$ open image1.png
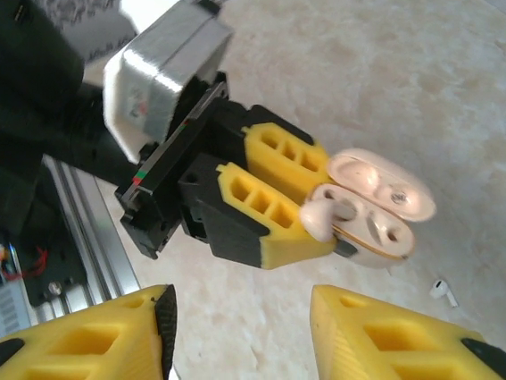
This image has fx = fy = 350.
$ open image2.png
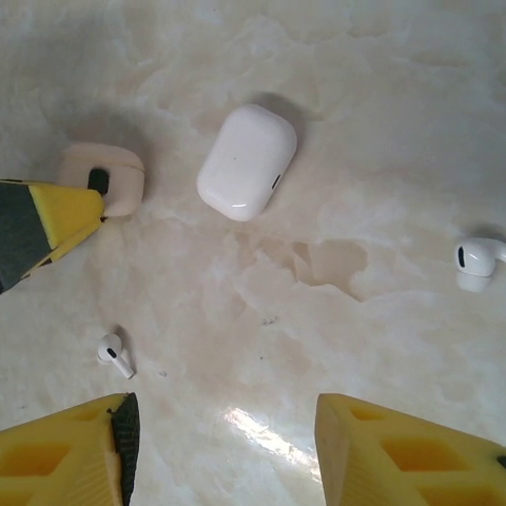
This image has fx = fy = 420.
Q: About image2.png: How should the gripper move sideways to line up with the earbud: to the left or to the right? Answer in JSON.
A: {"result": "right"}
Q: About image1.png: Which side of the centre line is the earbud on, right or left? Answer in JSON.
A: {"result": "right"}
